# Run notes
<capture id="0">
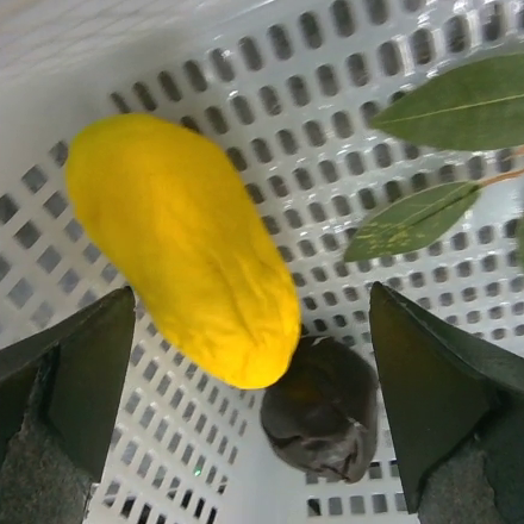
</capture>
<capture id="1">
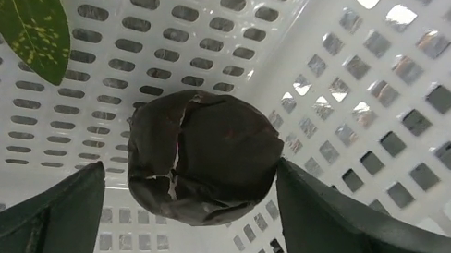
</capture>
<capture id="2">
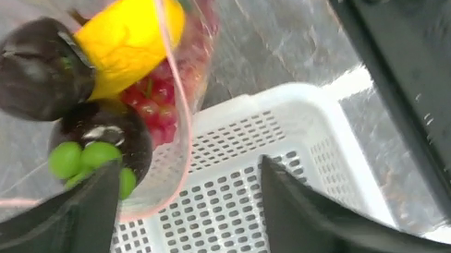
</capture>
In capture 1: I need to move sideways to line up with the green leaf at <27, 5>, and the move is 5.1 cm left.
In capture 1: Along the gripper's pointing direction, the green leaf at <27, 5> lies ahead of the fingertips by 2.0 cm.
